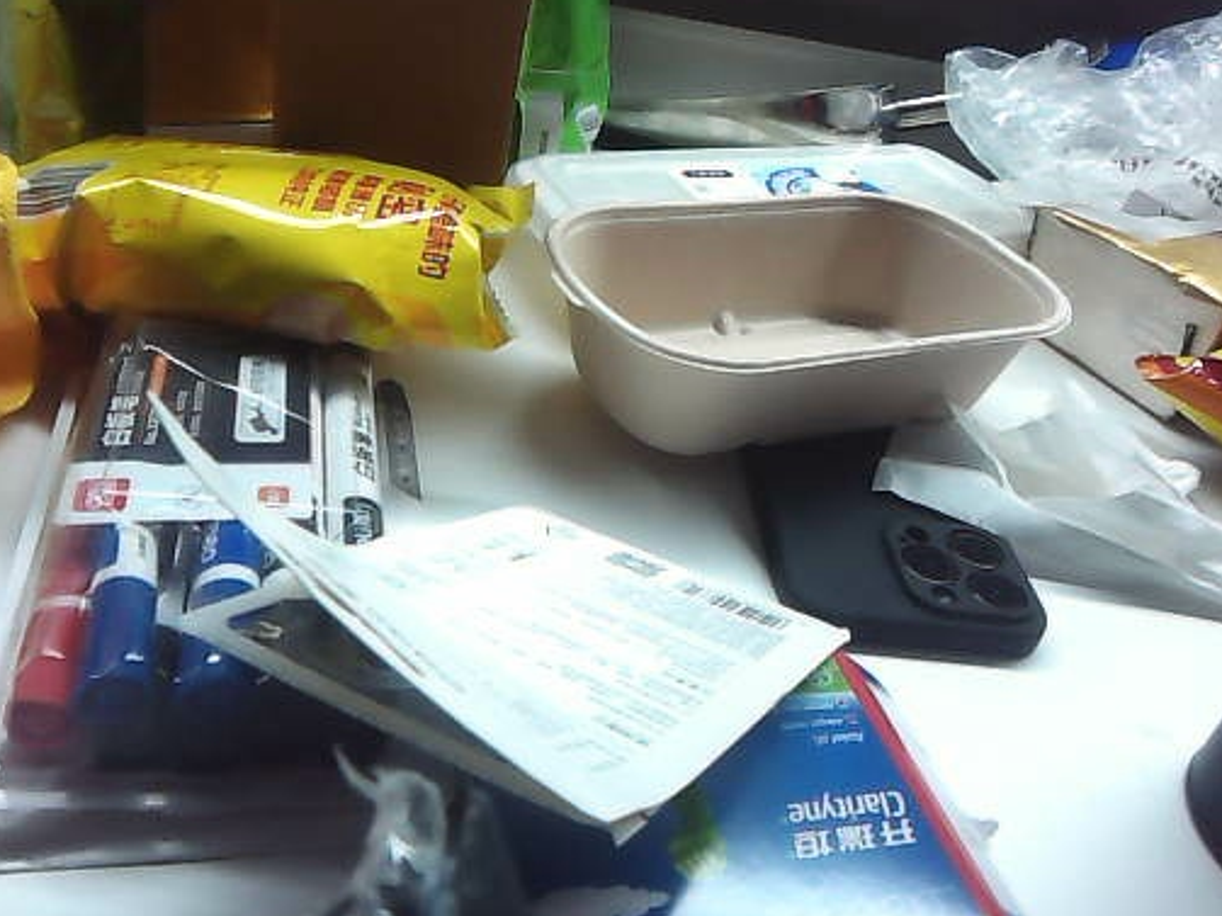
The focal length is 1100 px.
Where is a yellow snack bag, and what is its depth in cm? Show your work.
Position in the image: (278, 246)
Opposite edges: (70, 211), (489, 271)
Size in the image = √((489 − 70)² + (271 − 211)²) = 423 px
Physical size ≈ 13.0 cm
Distance from the camera = focal length × physical size ÷ size in the image = 1100 × 13.0 ÷ 423 = 33.8 cm
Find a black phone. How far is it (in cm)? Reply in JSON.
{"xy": [897, 555], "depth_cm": 34.3}
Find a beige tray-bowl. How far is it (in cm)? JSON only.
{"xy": [800, 309], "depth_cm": 46.4}
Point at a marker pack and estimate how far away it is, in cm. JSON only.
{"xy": [142, 613], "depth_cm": 25.2}
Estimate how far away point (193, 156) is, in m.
0.373
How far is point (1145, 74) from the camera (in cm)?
48.1
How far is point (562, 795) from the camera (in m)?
0.178
